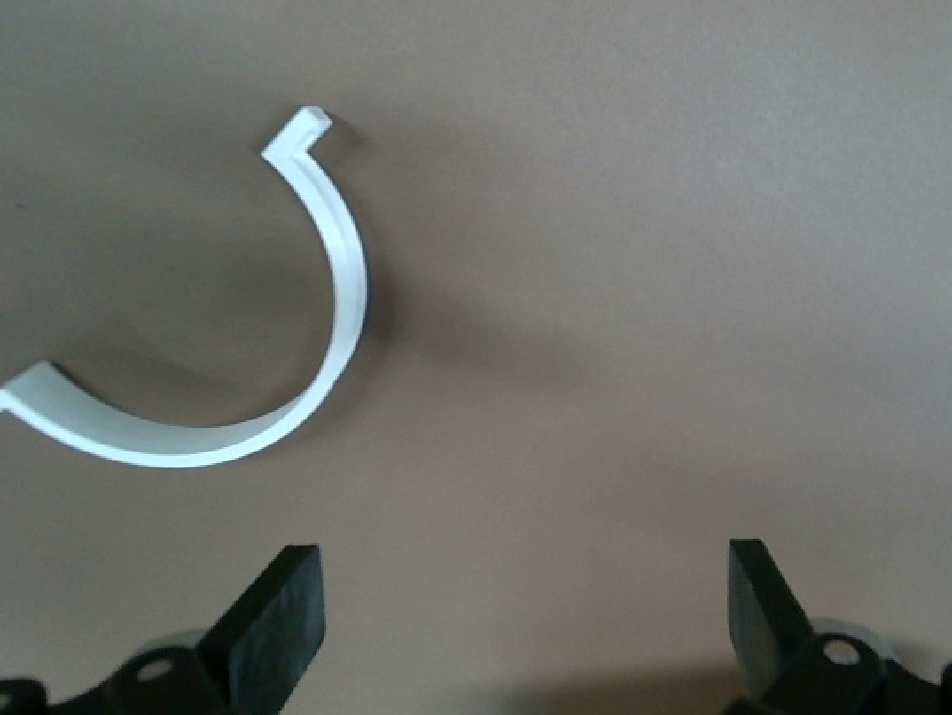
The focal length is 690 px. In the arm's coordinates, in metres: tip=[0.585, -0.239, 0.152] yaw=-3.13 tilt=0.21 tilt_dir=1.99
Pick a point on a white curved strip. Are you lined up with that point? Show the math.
White curved strip: at (279, 424)
Going straight down, the gripper lands at: (520, 335)
Error right in the picture ≈ -0.108 m
Error up in the picture ≈ -0.031 m
Picture right, in the arm's axes = (cos(yaw), sin(yaw)) = (cos(-3.13), sin(-3.13)) = (-1.000, -0.012)
Picture up, in the arm's axes = (-sin(yaw), cos(yaw)) = (0.012, -1.000)
Move = error right · picture right + error up · picture up = -0.108 · (-1.000, -0.012) + (-0.031) · (0.012, -1.000) = (0.108, 0.032) m
Target = tip + move = (0.585, -0.239) + (0.108, 0.032) = (0.693, -0.207) m
Length of the move = √(0.108² + 0.032²) = 0.113 m
Lined up (within 0.02 m)? 0.113 ≥ 0.02, so no
